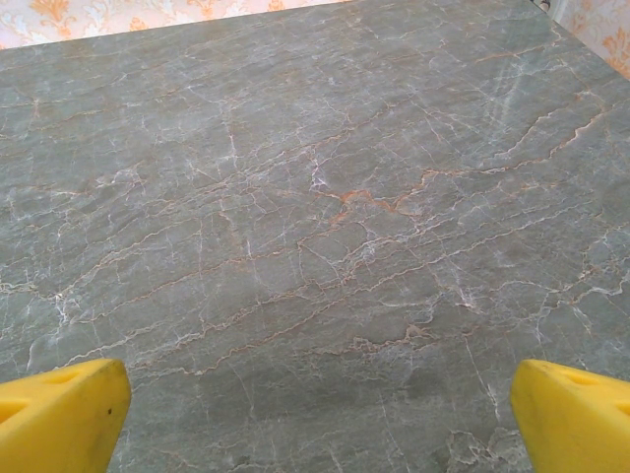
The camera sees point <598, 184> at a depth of 20.5 centimeters.
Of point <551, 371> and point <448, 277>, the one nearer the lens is point <551, 371>.
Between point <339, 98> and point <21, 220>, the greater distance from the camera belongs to point <339, 98>.
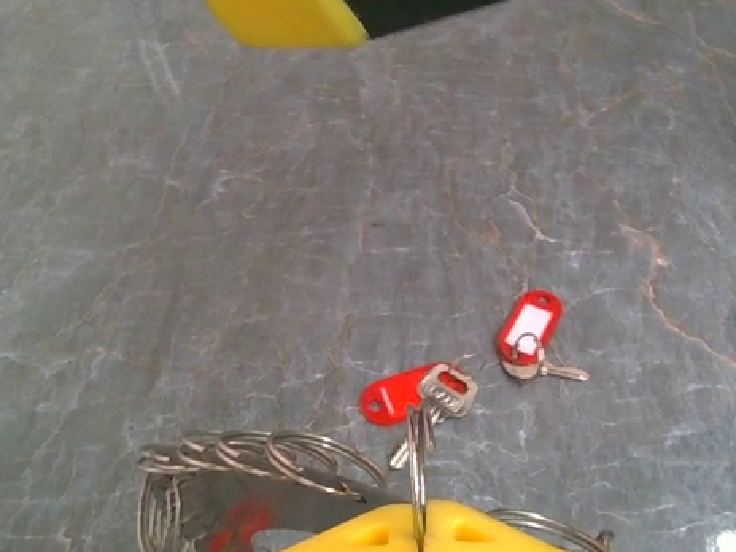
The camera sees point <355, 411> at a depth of 27.5 centimeters.
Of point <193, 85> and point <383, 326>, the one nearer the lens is point <383, 326>.
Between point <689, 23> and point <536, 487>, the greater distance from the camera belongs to point <689, 23>.
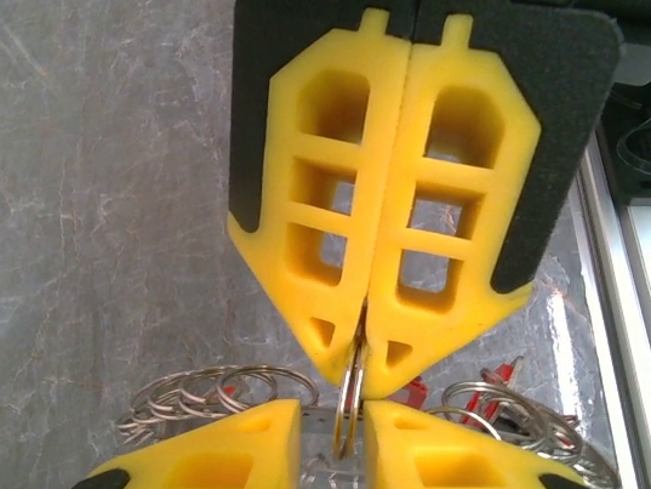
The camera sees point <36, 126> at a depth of 40.5 centimeters.
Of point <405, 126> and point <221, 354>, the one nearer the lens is point <405, 126>.
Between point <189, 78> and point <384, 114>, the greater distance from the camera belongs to point <189, 78>.
